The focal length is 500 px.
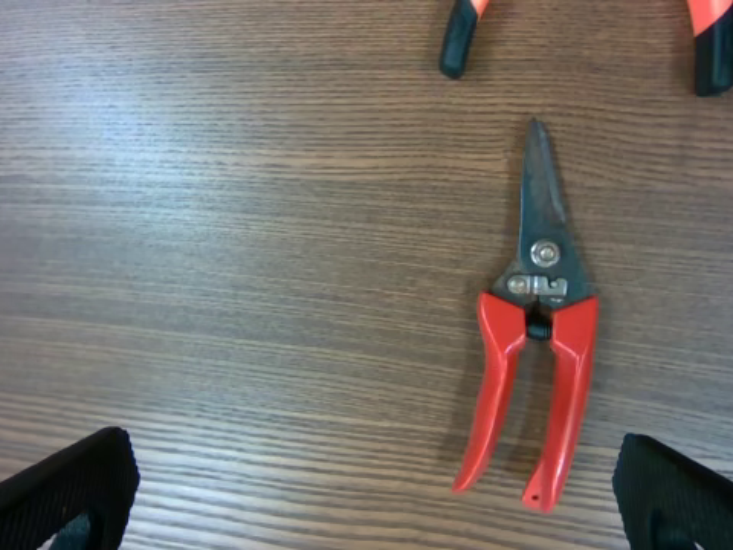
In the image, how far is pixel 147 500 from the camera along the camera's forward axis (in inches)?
10.92

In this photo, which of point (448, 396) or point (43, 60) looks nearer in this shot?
point (448, 396)

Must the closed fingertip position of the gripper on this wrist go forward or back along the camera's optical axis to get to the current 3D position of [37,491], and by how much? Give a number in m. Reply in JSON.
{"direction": "back", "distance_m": 0.026}

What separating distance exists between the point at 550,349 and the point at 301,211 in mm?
134

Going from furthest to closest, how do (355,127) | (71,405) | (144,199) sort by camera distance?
(71,405)
(144,199)
(355,127)

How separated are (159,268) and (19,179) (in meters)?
0.10

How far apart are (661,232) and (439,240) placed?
3.80 inches

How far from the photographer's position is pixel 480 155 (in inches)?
8.84

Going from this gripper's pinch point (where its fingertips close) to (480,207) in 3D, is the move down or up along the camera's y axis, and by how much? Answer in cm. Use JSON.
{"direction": "up", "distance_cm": 6.6}

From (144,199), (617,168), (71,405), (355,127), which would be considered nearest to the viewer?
(617,168)

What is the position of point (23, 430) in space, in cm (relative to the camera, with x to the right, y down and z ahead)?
(-20.0, 9.0, 29.0)

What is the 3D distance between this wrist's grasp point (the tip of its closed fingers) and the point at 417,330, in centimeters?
14.5

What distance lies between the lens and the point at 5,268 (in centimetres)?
28.1

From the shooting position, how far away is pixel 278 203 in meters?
0.25

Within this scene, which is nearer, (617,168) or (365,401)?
(617,168)

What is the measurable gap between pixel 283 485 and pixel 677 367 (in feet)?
0.65

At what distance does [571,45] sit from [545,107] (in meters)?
0.03

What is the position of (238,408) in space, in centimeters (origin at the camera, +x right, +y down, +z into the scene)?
(-6.7, 7.0, 26.1)

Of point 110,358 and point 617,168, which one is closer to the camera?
point 617,168

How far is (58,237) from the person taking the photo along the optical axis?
0.893ft

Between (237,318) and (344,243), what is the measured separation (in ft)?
0.23

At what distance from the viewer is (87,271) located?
10.65 inches

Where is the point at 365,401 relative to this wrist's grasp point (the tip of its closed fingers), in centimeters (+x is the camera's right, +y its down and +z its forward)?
(-0.2, 2.8, 15.1)

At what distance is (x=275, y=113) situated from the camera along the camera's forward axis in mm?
242

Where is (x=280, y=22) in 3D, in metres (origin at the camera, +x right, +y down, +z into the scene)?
(-0.041, -0.122, 0.237)

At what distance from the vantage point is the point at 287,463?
258 mm

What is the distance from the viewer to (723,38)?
18.7 centimetres
